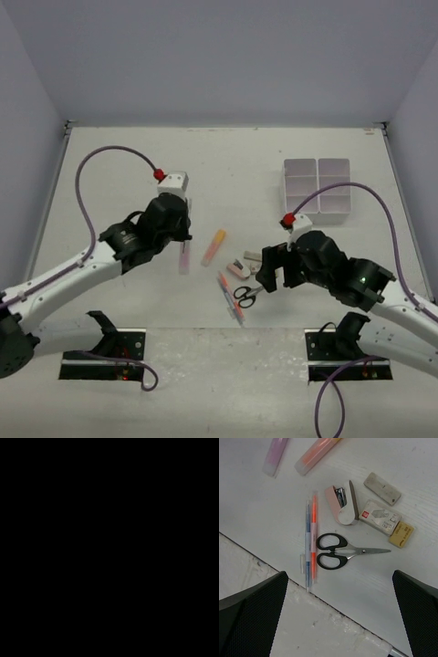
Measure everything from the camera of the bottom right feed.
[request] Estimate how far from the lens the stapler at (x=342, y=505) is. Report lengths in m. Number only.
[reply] 0.263
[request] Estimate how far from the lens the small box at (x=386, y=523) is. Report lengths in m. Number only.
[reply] 0.251
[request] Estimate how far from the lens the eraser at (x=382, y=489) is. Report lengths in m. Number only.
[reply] 0.255
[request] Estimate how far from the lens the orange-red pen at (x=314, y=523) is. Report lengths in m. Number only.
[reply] 0.296
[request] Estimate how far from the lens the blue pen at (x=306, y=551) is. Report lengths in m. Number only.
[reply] 0.304
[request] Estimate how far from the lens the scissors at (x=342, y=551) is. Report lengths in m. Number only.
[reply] 0.288
